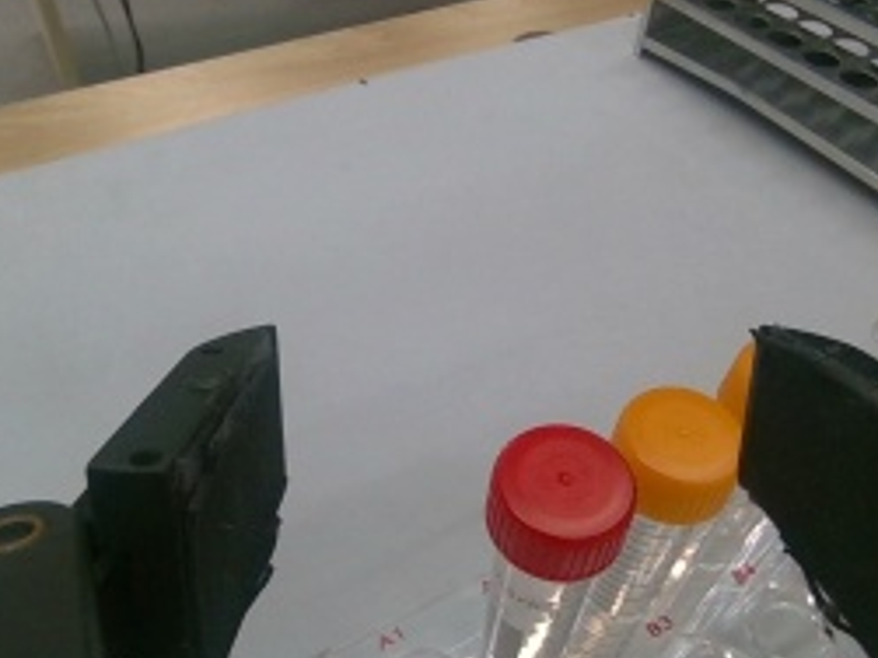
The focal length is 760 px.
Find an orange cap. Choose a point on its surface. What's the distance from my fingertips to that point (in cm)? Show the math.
Where the fingertips would meet: at (501, 417), depth: about 11.4 cm
Orange cap: at (676, 435), depth: about 12.1 cm
Forward = object depth - fingertip depth = 12.1 - 11.4 = 0.7 cm
Right of the fingertips: about 2.9 cm
Down from the fingertips: about 0.3 cm
Distance = sqrt(forward^2 + right^2 + down^2) = sqrt(0.7^2 + 2.9^2 + 0.3^2) = 3.0 cm
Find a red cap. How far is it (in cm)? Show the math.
Location: (564, 481)
Opposite edges: (559, 425), (559, 579)
Size in pixels = 579 - 425 = 154 px
Actual size: about 2.2 cm
Depth = focal length * actual size / size in pixels = 760 * 2.2 / 154 = 10.9 cm
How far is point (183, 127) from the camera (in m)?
0.390
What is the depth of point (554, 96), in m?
0.429
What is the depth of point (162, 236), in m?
0.333
